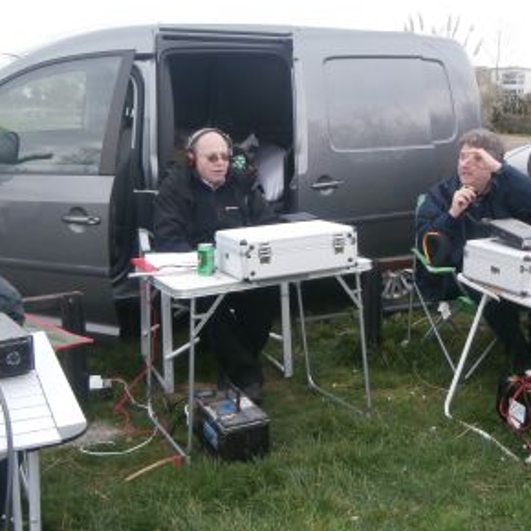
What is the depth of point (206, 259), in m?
3.247
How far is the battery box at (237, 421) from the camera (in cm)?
310.0
